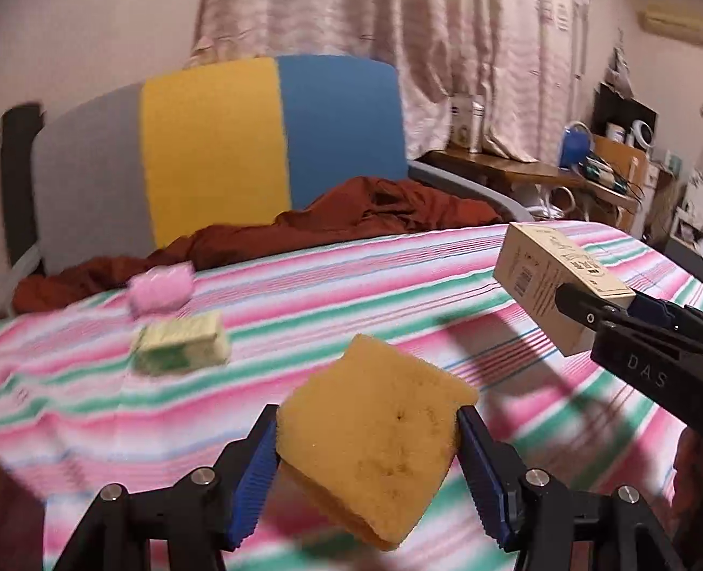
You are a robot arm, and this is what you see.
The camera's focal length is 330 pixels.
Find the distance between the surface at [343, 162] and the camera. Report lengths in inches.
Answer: 35.5
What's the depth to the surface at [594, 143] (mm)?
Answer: 1611
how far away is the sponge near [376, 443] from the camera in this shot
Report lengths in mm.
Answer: 95
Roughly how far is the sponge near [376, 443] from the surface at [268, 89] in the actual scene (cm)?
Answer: 92.4
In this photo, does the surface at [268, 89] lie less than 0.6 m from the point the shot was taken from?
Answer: No
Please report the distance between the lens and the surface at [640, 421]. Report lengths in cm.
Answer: 16.5
